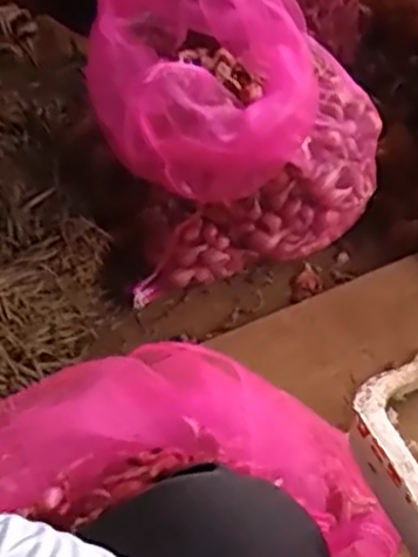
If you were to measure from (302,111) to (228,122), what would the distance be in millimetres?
93

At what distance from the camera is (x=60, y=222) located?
1.073 meters

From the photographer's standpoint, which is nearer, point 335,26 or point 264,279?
point 264,279

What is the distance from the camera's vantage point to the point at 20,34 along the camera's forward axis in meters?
1.297

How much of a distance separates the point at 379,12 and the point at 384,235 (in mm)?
550

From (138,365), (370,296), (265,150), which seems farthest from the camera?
(370,296)

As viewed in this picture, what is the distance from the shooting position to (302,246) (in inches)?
42.25

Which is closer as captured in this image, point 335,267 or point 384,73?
point 335,267

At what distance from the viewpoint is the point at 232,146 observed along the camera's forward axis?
943 mm

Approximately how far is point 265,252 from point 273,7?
311 mm

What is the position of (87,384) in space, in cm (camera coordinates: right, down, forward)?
(-10.5, 9.3, 68.9)

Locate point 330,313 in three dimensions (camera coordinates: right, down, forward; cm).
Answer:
(16.4, 4.6, 103.9)

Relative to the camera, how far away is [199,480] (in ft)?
1.256

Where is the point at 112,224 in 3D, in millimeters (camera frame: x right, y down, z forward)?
(-145, -82, 1233)

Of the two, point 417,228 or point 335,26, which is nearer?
point 417,228

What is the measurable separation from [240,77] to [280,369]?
16.02 inches

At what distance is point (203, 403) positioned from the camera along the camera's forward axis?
2.339 ft

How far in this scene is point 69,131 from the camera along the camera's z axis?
3.944 ft

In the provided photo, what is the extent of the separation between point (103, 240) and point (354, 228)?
1.176ft

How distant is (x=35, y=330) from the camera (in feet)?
3.172

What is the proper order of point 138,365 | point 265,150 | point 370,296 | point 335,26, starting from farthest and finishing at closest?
point 335,26, point 370,296, point 265,150, point 138,365

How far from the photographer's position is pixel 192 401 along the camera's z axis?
71.3 centimetres

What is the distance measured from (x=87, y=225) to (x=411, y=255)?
1.487ft
